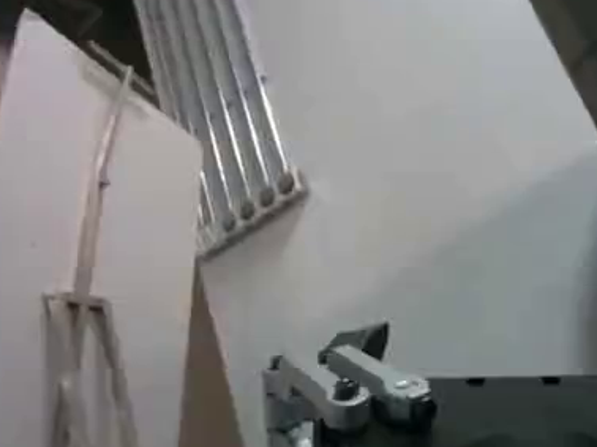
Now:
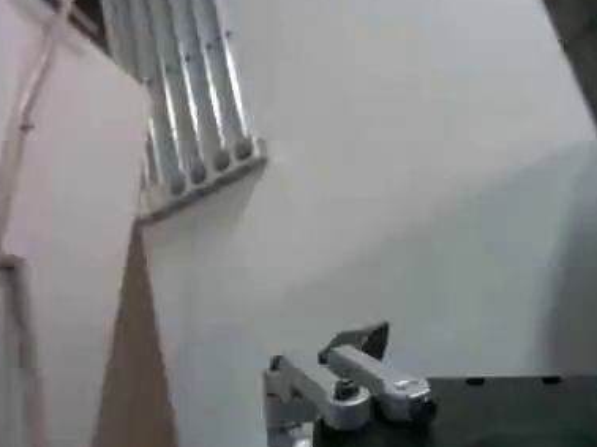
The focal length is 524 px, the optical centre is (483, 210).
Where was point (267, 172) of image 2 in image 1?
[309, 204]
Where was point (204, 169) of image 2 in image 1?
[252, 206]
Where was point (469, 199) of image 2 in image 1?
[500, 212]
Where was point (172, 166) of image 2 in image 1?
[223, 205]
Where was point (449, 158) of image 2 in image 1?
[477, 175]
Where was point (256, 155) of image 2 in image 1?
[298, 188]
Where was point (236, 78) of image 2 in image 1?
[273, 119]
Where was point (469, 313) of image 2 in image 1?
[509, 320]
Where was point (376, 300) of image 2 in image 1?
[420, 315]
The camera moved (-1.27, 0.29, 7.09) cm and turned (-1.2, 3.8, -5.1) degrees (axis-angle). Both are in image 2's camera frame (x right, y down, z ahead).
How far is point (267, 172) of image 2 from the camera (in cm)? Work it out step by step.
Match in image 1: (309, 204)
Lens distortion: small
With the camera's turn undone = (309, 204) rotated by (1.2, -3.8, 5.1) degrees = (271, 175)
Disparity in x = 271 - 267 = 4 px, too small to triangulate
Depth by eye ≈ 160.6 cm
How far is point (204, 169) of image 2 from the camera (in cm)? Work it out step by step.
Match in image 1: (252, 206)
Lens distortion: small
With the camera's turn undone = (252, 206) rotated by (1.2, -3.8, 5.1) degrees = (211, 172)
Disparity in x = 211 - 204 = 7 px, too small to triangulate
Depth by eye ≈ 164.7 cm
